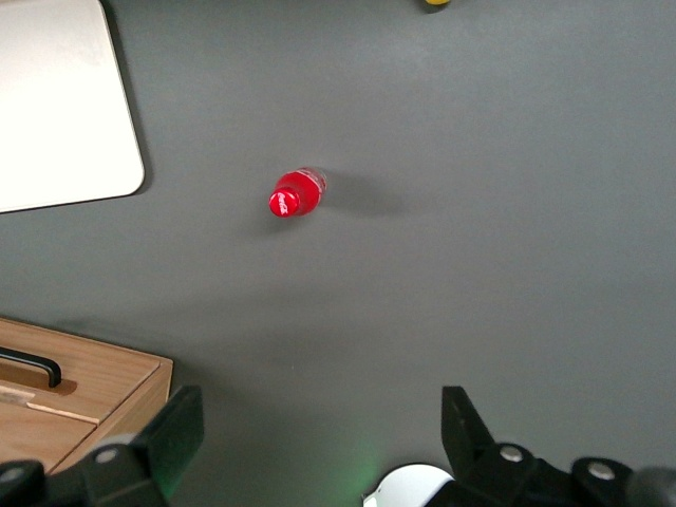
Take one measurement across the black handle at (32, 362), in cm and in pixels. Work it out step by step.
True size: about 7.6 cm
Opposite edges: (9, 348), (61, 379)
Size in the image = sqrt((61 - 9)^2 + (379 - 348)^2) = 61 px
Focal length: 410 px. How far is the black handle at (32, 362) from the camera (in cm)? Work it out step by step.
Depth = focal length * true size / size in the image = 410 * 7.6 / 61 = 51.1 cm
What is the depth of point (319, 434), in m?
0.682
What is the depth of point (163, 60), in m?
0.541
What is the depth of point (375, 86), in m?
0.538
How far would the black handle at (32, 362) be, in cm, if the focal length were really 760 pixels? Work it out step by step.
Depth = focal length * true size / size in the image = 760 * 7.6 / 61 = 94.7 cm
